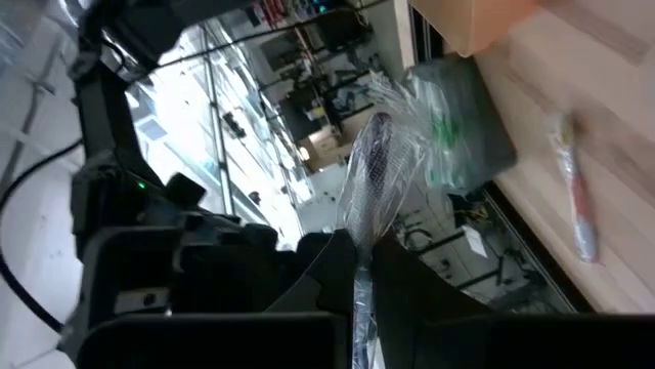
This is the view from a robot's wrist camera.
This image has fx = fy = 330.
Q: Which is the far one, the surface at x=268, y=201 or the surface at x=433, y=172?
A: surface at x=268, y=201
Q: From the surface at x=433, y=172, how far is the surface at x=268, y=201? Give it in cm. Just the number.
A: 433.9
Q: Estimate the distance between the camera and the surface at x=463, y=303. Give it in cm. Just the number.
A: 6.2
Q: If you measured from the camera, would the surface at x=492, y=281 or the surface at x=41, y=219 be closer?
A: surface at x=41, y=219
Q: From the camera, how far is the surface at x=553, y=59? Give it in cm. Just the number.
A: 30.2
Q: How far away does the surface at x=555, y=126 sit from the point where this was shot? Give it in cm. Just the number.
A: 33.2
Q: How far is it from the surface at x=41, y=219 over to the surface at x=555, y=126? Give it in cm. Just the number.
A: 288.8
